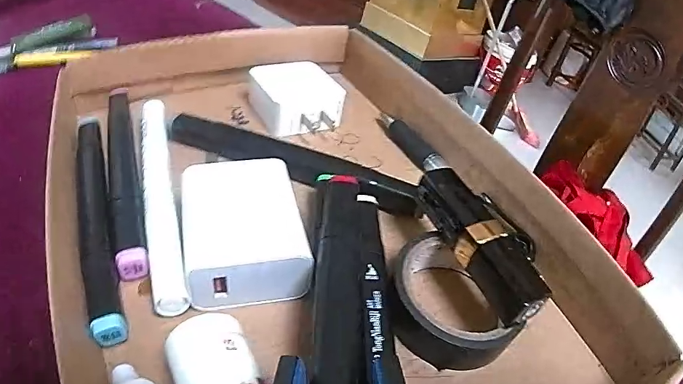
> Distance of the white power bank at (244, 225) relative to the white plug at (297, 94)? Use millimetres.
Around 114mm.
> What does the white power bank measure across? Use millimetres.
Approximately 46mm.
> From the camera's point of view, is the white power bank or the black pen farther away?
The black pen, by depth.
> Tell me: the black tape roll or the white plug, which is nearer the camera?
The black tape roll.
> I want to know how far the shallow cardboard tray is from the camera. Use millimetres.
Approximately 187mm.
